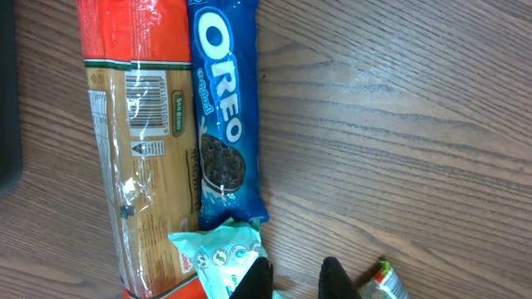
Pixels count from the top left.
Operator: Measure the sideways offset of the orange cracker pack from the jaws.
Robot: About 4 inches to the left.
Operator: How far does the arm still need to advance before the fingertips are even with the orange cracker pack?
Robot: 5 inches from the fingertips.
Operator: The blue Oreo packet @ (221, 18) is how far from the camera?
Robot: Somewhere near 8 inches.
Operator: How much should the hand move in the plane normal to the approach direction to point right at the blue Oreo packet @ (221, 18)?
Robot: It's 2 inches to the left and 3 inches up in the gripper's frame.
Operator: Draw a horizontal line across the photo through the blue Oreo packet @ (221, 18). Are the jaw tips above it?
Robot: No.
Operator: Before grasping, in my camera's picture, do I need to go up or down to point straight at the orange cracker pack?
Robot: Up, as the camera sees it.
